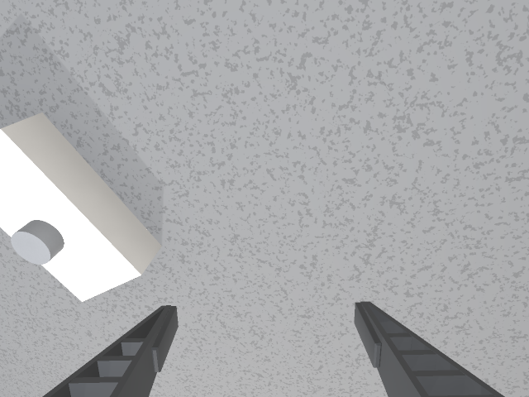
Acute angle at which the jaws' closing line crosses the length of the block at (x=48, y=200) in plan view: 58 deg
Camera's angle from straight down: 32 deg
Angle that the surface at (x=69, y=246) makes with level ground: 0 deg
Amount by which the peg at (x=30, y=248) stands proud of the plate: 1 centimeter
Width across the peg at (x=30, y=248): 2 centimeters
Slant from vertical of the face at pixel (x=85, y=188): 0 deg
